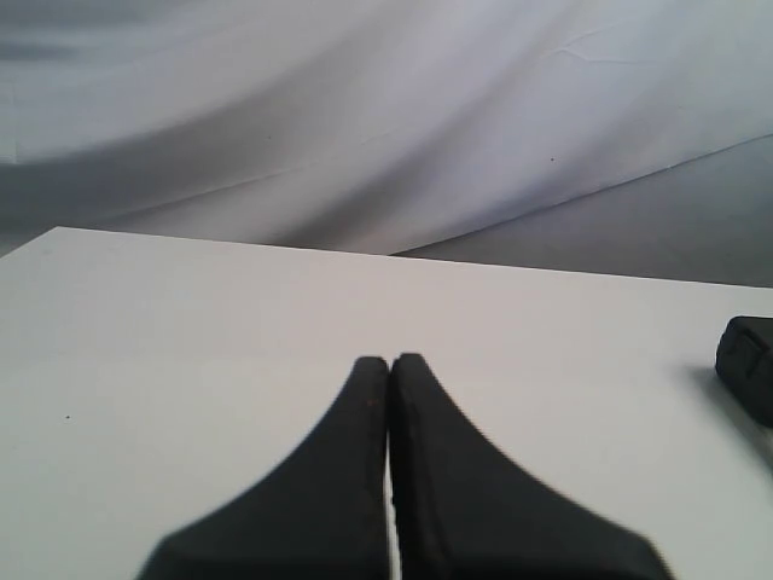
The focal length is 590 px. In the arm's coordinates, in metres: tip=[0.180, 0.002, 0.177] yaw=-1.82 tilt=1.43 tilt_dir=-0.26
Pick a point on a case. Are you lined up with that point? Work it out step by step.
Case: at (749, 364)
Where the gripper would land if lowered vertically: below the picture
Error right in the picture ≈ 0.296 m
Error up in the picture ≈ 0.281 m
Picture right, in the arm's axes = (cos(yaw), sin(yaw)) = (cos(-1.82), sin(-1.82)) = (-0.247, -0.969)
Picture up, in the arm's axes = (-sin(yaw), cos(yaw)) = (0.969, -0.247)
Move = error right × picture right + error up × picture up = 0.296 × (-0.247, -0.969) + 0.281 × (0.969, -0.247) = (0.199, -0.356) m
Goal = tip + move = (0.180, 0.002) + (0.199, -0.356) = (0.379, -0.354) m
Length of the move = √(0.199² + (-0.356)²) = 0.408 m
Lined up (within 0.02 m)? 0.408 ≥ 0.02, so no
